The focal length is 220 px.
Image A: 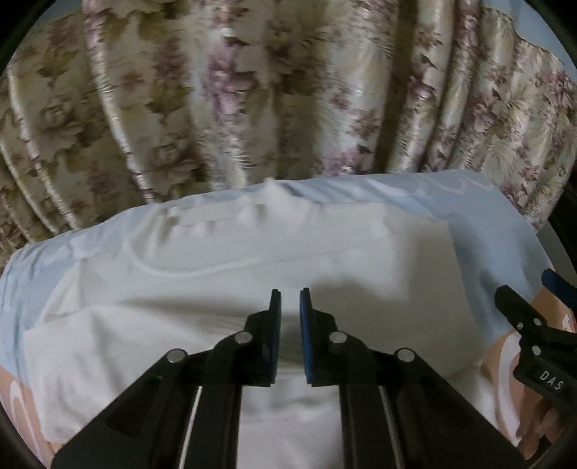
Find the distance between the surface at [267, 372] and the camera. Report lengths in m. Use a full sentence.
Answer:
The z-distance from the camera to the surface at [267, 372] is 0.061 m.
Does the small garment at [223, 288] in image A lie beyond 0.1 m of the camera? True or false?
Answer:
True.
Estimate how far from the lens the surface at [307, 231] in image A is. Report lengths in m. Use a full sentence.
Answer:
The surface at [307, 231] in image A appears at a camera distance of 0.204 m.
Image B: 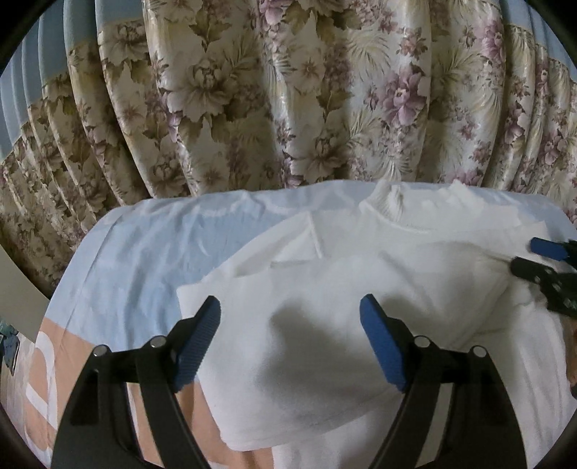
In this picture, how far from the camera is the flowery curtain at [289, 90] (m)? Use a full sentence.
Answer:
As far as I can tell, the flowery curtain at [289, 90] is 0.348 m from the camera.
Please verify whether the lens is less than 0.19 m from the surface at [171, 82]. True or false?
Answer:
False.
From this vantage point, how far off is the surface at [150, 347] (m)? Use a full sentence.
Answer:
Relative to the camera, the surface at [150, 347] sits at a depth of 0.064 m.
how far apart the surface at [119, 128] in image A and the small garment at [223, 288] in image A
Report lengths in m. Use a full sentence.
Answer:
The 3D distance between the surface at [119, 128] in image A and the small garment at [223, 288] in image A comes to 0.369 m.
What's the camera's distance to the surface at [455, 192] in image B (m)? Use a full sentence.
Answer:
The depth of the surface at [455, 192] in image B is 0.256 m.
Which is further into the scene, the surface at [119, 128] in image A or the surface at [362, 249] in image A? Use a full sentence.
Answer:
Out of the surface at [119, 128] in image A and the surface at [362, 249] in image A, the one further from the camera is the surface at [119, 128] in image A.
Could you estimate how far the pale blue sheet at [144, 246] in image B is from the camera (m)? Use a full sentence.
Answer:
Seen from the camera, the pale blue sheet at [144, 246] in image B lies at a depth of 0.237 m.
